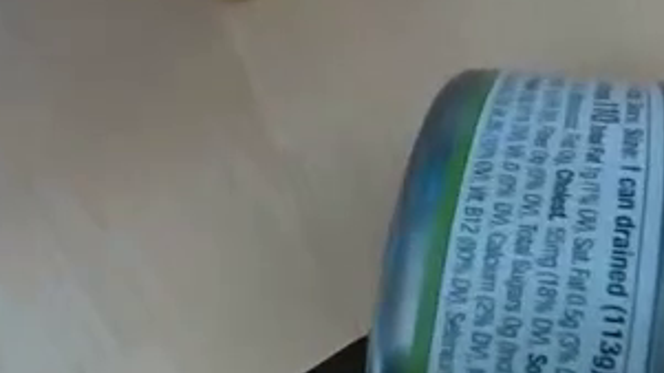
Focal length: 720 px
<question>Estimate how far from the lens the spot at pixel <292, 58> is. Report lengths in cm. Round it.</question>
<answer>16</answer>
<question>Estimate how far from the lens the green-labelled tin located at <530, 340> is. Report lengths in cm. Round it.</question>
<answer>8</answer>
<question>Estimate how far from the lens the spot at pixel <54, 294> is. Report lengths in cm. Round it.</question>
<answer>18</answer>
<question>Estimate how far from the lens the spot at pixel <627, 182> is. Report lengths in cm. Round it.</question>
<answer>9</answer>
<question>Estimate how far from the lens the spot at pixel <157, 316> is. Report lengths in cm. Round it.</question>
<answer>18</answer>
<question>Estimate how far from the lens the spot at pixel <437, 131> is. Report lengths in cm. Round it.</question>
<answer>10</answer>
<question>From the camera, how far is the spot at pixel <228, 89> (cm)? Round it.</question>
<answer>17</answer>
